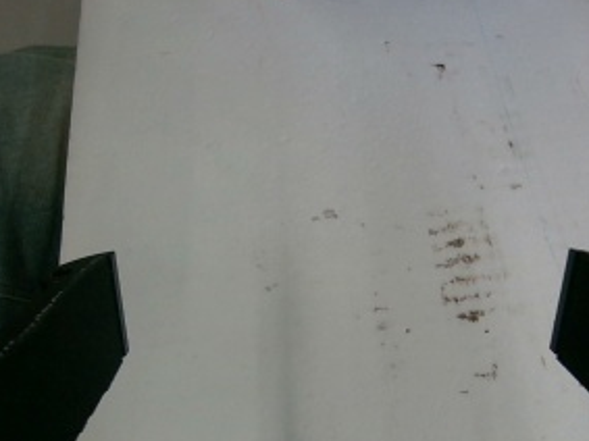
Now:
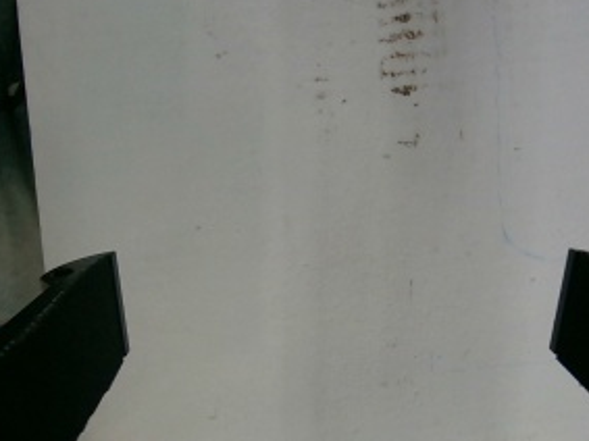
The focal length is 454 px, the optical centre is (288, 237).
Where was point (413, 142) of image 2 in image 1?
[491, 373]
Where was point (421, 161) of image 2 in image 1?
[506, 396]
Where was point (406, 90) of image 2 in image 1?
[474, 315]
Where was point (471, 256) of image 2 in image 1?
out of view
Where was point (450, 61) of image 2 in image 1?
[513, 283]
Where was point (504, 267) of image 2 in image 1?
out of view
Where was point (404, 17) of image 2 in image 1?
[458, 242]
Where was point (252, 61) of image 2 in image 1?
[305, 292]
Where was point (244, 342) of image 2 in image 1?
out of view
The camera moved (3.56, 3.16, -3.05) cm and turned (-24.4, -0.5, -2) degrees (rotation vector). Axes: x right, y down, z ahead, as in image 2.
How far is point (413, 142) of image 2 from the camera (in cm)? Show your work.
Match in image 1: (491, 373)
Lens distortion: small
Without the rotation = (491, 373) rotated by (24.4, 0.5, 2) degrees = (487, 182)
Parallax in x = 487 - 413 = 74 px
Pixels from centre = 487 - 288 = 199 px
Depth = (focal length * move right - pixels from centre * move ahead) / parallax = (454 * 3.56 - 199 * (-3.05)) / 74 = (1616.24 - (-606.95)) / 74 = 2223.19 / 74 = 30.0 cm
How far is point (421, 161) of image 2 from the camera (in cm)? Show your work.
Match in image 1: (506, 396)
Lens distortion: small
Without the rotation = (506, 396) rotated by (24.4, 0.5, 2) degrees = (497, 204)
Parallax in x = 497 - 421 = 76 px
Pixels from centre = 497 - 288 = 209 px
Depth = (focal length * move right - pixels from centre * move ahead) / parallax = (454 * 3.56 - 209 * (-3.05)) / 76 = (1616.24 - (-637.45)) / 76 = 2253.69 / 76 = 29.7 cm
